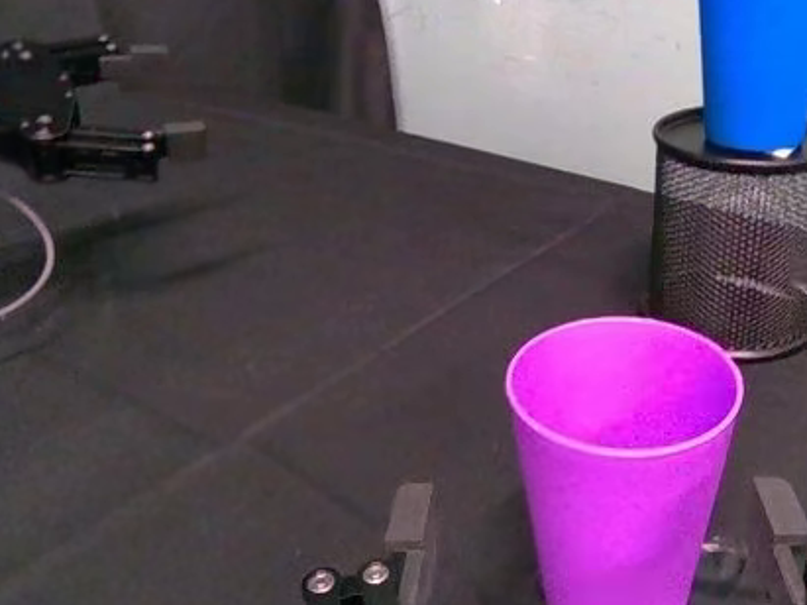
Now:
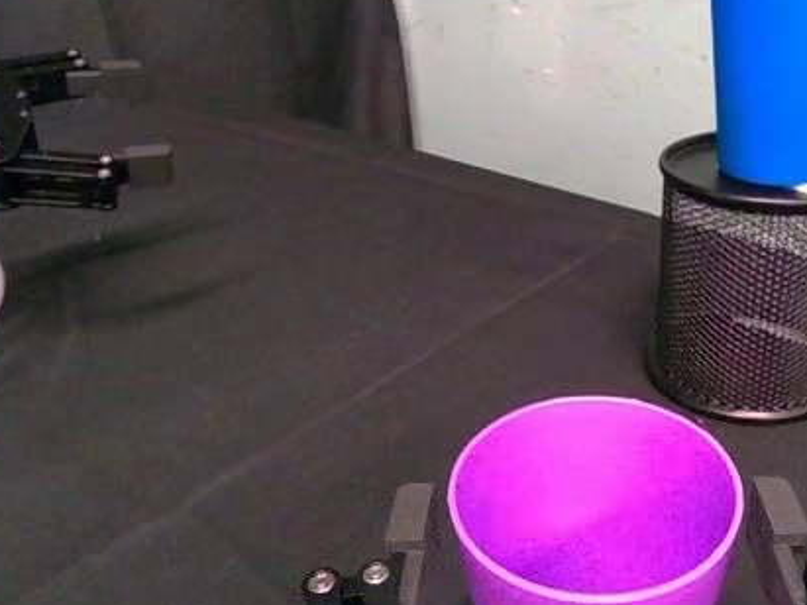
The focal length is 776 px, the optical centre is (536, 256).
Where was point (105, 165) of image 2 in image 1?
[148, 140]
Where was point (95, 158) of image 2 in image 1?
[138, 133]
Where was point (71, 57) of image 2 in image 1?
[102, 42]
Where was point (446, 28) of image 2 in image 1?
[429, 17]
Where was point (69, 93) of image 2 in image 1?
[100, 76]
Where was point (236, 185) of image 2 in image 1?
[242, 167]
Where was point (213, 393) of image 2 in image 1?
[251, 348]
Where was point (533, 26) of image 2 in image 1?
[514, 15]
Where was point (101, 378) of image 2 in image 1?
[144, 337]
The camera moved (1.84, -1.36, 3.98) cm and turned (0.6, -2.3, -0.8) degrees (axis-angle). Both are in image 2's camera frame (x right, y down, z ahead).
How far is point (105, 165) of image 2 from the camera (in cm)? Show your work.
Same point in image 1: (148, 140)
Lens distortion: small
Without the rotation = (148, 140) rotated by (-0.6, 2.3, 0.8) degrees = (188, 145)
Disparity in x = 188 - 105 = 83 px
Pixels from centre = 188 - 536 = -348 px
Depth = (focal length * move right - pixels from centre * move ahead) / disparity = (776 * 1.84 - (-348) * 3.98) / 83 = (1427.84 - (-1385.04)) / 83 = 2812.88 / 83 = 33.9 cm
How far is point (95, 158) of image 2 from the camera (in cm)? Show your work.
Same point in image 1: (138, 133)
Lens distortion: small
Without the rotation = (138, 133) rotated by (-0.6, 2.3, 0.8) degrees = (179, 138)
Disparity in x = 179 - 95 = 84 px
Pixels from centre = 179 - 536 = -357 px
Depth = (focal length * move right - pixels from centre * move ahead) / disparity = (776 * 1.84 - (-357) * 3.98) / 84 = (1427.84 - (-1420.86)) / 84 = 2848.7 / 84 = 33.9 cm
